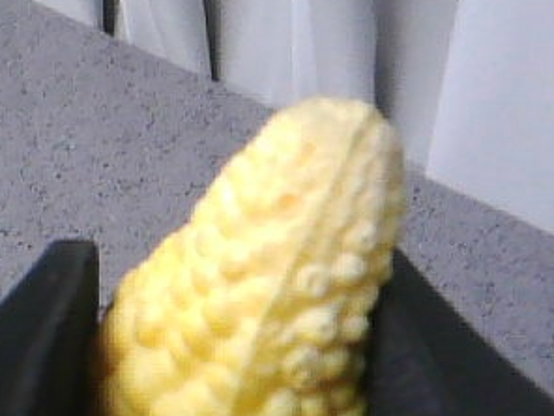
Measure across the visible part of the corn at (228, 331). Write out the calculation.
Actual span ~ 2.9 cm
Edge pixels: (108, 312), (362, 352)
Apparent span = sqrt((362 - 108)**2 + (352 - 312)**2) = 257 px
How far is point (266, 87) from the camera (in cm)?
55.4
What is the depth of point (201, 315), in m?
0.098
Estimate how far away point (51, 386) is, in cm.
8.8
